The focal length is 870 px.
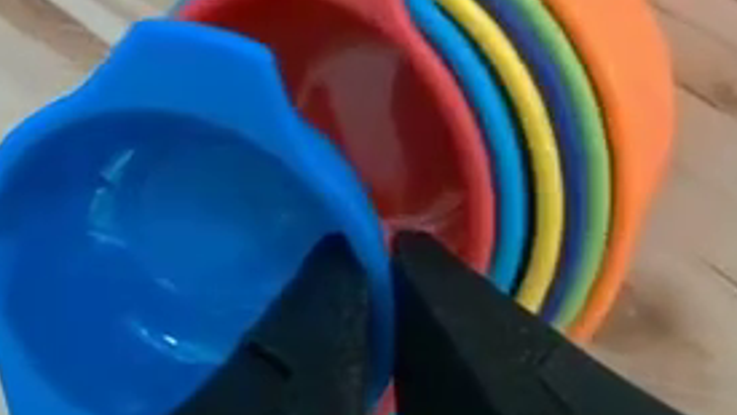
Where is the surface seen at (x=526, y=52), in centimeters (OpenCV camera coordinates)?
(2.0, -2.0, 11.3)

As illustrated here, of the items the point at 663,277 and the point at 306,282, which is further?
the point at 663,277

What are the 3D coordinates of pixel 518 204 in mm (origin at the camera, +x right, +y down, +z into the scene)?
(19, -1, 115)

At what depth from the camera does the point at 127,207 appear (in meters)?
0.12

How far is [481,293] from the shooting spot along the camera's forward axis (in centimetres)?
8.9

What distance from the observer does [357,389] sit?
6.9 centimetres

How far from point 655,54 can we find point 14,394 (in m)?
0.12

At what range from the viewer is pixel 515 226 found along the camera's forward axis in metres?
0.12

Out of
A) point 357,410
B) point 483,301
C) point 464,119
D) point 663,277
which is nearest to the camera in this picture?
point 357,410

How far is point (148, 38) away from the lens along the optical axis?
101 mm

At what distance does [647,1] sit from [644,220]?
0.142 feet

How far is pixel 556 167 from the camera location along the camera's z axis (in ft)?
0.38

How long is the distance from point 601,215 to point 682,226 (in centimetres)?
5.8

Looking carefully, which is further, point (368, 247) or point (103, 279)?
point (103, 279)

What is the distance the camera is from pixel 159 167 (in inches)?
4.56

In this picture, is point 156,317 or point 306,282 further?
point 156,317

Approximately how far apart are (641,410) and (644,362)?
12.7cm

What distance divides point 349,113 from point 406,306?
1.74 inches

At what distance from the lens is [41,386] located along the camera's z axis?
0.11 metres

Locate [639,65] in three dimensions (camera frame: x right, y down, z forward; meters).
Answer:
(0.042, -0.023, 0.139)

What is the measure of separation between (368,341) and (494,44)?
0.148ft

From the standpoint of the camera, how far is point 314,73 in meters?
0.12

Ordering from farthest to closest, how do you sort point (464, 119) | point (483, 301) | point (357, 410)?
point (464, 119) → point (483, 301) → point (357, 410)
